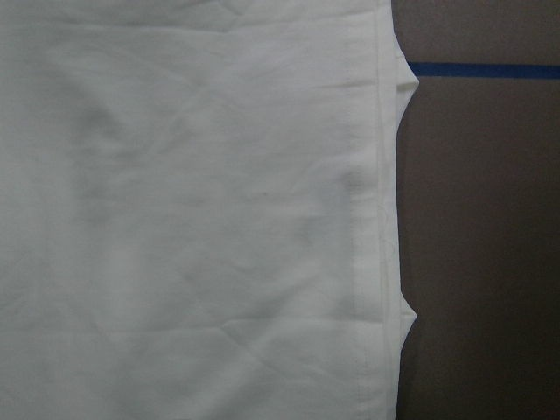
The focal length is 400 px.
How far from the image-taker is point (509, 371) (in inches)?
11.01

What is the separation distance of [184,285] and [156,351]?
0.161 feet

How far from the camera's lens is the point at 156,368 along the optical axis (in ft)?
0.923

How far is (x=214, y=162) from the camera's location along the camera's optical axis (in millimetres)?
288

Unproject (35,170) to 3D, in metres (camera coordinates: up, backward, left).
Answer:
(0.028, -0.291, 0.177)

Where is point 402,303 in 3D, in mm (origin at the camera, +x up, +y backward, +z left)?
(-66, -283, -85)

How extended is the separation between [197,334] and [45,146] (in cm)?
17.4

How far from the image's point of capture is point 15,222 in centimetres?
28.9

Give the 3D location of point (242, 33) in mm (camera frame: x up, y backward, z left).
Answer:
(127, -293, 28)

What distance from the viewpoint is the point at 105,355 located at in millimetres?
282

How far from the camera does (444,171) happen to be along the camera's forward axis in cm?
28.8

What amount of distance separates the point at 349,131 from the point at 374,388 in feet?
0.590

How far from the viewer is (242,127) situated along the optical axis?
290mm

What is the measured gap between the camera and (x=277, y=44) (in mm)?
293

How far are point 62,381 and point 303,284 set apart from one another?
0.594ft

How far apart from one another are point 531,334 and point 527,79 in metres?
0.181

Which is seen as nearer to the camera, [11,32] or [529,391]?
[529,391]

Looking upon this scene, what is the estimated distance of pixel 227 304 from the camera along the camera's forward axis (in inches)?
11.23

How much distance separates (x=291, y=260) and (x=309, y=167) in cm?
6.7
